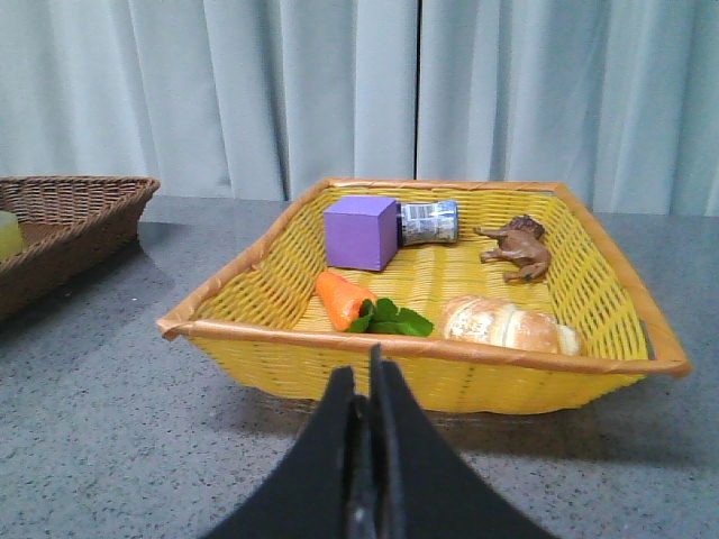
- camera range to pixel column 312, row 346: 303 millimetres
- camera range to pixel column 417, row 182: 649 millimetres
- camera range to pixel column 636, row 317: 339 millimetres
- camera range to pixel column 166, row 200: 859 millimetres
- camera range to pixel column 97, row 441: 349 millimetres
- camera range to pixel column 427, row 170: 775 millimetres
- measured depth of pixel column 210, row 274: 586 millimetres
